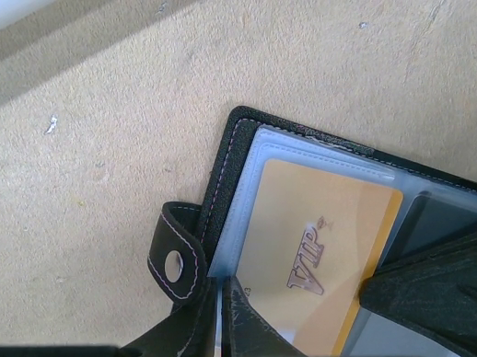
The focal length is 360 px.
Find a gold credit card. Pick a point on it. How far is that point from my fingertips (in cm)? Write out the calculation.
Where the fingertips would meet: at (219, 284), depth ≈ 14.8 cm
Gold credit card: at (319, 229), depth ≈ 14.4 cm
Forward = object depth - fingertip depth = 14.4 - 14.8 = -0.4 cm
Right of the fingertips ≈ 4.0 cm
Down from the fingertips ≈ -2.3 cm
Total distance = √(forward² + right² + down²) = √((-0.4)² + 4.0² + (-2.3)²) = 4.6 cm
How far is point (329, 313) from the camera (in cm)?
15.6
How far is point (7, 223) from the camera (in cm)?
13.4
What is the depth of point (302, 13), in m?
0.125
